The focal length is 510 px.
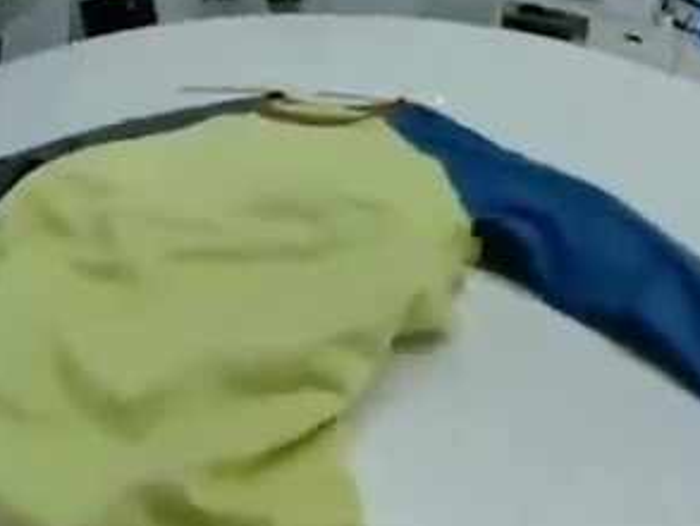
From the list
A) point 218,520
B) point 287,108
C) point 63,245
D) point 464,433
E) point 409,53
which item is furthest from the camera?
point 409,53

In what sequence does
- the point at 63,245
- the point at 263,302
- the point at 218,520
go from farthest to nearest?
the point at 63,245, the point at 263,302, the point at 218,520

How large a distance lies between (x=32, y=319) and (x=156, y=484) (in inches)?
4.60

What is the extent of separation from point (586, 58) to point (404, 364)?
0.742 metres

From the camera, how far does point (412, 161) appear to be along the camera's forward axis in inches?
12.40

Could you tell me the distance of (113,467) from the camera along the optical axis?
0.442 feet

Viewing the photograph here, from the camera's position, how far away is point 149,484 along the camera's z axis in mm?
126

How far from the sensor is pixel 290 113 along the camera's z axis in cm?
40.6

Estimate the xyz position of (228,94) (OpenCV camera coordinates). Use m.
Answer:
(-0.116, -0.177, 0.490)

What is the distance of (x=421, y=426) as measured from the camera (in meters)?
0.159

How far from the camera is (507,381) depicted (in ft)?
0.561

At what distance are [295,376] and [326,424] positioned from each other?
0.020 m

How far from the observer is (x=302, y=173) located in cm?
29.5

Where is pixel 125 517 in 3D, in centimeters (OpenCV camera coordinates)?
(-6.4, 7.0, 12.0)

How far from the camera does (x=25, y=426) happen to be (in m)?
0.152

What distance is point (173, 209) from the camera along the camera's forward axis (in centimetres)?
26.4

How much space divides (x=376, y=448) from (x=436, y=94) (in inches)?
15.23

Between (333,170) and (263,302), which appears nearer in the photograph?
(263,302)

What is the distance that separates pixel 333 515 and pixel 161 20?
3052 millimetres

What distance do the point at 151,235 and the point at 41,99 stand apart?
58.5 cm

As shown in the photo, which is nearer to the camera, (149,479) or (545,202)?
(149,479)

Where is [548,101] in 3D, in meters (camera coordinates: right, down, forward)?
(0.198, -0.170, 0.467)

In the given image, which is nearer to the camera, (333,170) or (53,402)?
(53,402)
